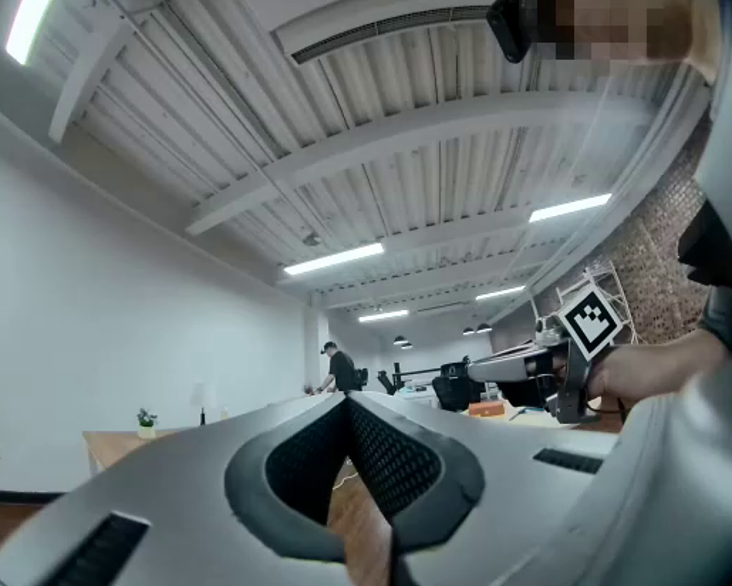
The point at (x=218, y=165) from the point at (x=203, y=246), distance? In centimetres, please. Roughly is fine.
91 centimetres

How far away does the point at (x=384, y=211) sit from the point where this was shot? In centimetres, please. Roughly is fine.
226 centimetres

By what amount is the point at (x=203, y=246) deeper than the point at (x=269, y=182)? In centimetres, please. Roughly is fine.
50 centimetres

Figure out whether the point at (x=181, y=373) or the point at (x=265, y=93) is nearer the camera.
the point at (x=265, y=93)

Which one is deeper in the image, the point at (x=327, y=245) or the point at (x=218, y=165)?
the point at (x=327, y=245)

